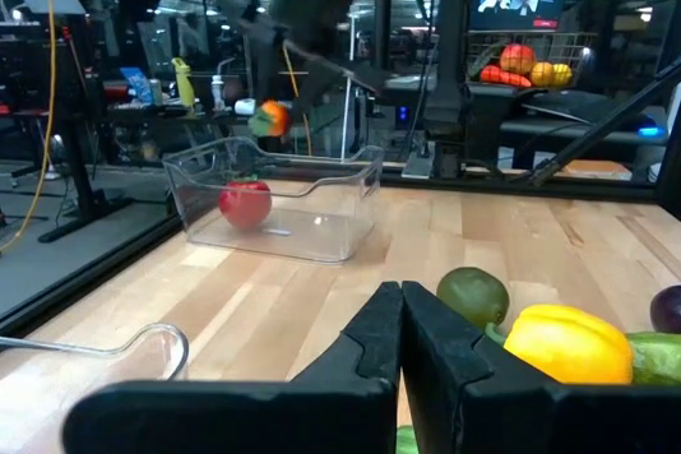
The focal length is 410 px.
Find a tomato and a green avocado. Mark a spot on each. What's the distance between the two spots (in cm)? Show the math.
Tomato: pixel (245, 199), depth ≈ 48.7 cm
Green avocado: pixel (471, 290), depth ≈ 36.4 cm
Difference in the image plane ≈ 25.0 cm
Depth difference = 48.7 − 36.4 = 12.3 cm
Straight-line distance = √(difference in the image plane² + depth difference²) = √(25.0² + 12.3²) = 27.9 cm
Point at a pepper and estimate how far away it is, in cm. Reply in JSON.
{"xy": [561, 339], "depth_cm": 26.0}
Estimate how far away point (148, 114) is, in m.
2.055
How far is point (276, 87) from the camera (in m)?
0.419
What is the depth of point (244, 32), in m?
0.402
